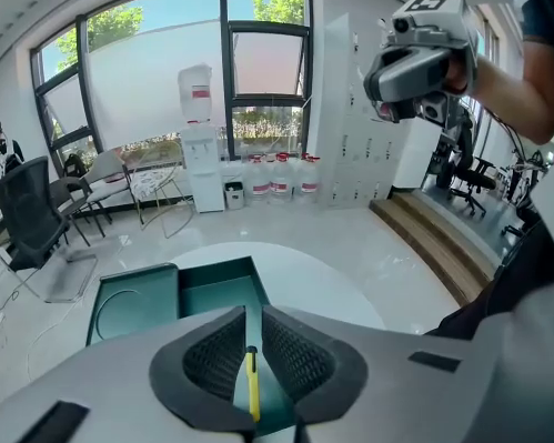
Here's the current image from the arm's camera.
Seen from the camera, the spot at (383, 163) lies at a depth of 2.04 metres.
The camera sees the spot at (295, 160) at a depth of 2.21 metres.
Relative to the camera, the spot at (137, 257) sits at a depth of 1.30 metres.
